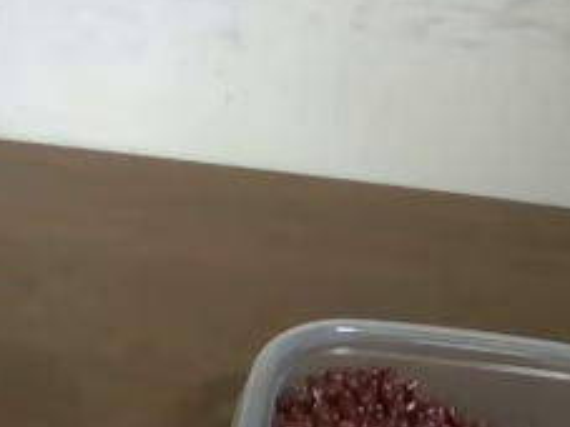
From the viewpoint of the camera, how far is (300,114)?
61.3cm

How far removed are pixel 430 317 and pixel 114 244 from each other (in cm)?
19.7

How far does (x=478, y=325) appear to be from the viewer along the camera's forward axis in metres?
0.459

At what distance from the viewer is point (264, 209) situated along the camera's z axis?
0.570m

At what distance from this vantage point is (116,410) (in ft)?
1.211

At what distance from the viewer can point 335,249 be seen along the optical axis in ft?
1.724

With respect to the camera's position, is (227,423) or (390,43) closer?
(227,423)

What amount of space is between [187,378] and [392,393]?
13.0cm

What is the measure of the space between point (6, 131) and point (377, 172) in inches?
11.16

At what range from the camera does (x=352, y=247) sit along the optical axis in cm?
53.1

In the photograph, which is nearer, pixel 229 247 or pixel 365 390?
pixel 365 390

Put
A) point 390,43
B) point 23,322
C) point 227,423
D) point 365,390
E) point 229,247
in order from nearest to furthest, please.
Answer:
1. point 365,390
2. point 227,423
3. point 23,322
4. point 229,247
5. point 390,43

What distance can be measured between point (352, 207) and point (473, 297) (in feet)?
0.420

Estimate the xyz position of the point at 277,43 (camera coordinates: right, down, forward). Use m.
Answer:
(-0.004, -0.119, 0.592)

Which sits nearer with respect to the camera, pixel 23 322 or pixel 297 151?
pixel 23 322

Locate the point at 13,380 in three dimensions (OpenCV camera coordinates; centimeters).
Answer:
(-12.5, 7.8, 38.3)

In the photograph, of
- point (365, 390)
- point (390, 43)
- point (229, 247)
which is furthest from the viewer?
point (390, 43)

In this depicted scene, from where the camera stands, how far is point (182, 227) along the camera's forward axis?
53.6cm

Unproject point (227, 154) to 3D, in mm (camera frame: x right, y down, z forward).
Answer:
(-43, -44, 630)

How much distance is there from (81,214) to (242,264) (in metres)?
0.117

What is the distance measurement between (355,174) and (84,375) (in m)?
0.301

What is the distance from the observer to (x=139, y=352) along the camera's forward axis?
41.0 centimetres

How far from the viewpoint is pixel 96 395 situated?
1.238ft
